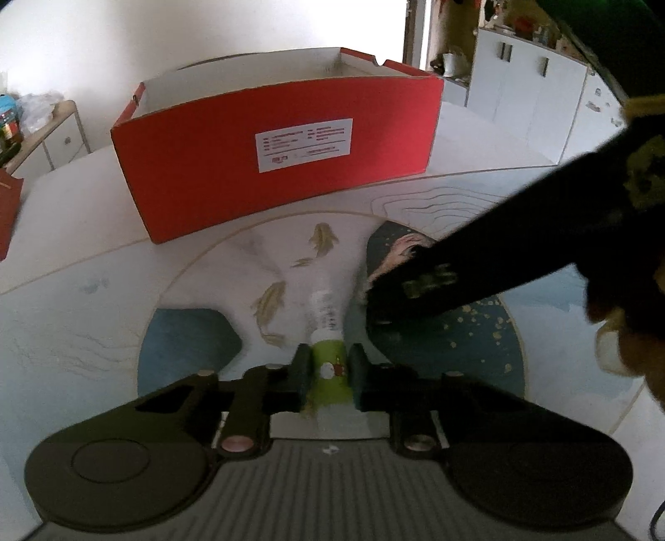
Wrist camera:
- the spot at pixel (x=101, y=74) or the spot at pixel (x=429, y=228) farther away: the spot at pixel (x=101, y=74)
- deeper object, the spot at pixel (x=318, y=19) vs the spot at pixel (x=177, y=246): the spot at pixel (x=318, y=19)
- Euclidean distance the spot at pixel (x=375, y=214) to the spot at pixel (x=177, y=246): 16.9cm
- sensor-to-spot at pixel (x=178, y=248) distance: 23.3cm
